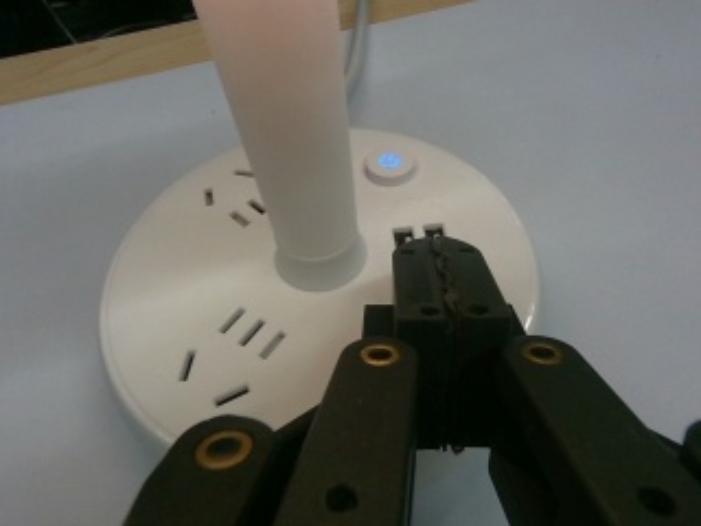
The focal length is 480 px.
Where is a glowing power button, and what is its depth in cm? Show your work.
Location: (388, 163)
Edge pixels: (364, 167), (415, 167)
Apparent size = 415 - 364 = 51 px
Actual size: about 1.5 cm
Depth = focal length * actual size / apparent size = 480 * 1.5 / 51 = 14.1 cm
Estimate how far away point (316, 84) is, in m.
0.079
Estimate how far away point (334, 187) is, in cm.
10.1
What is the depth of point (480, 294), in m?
0.083
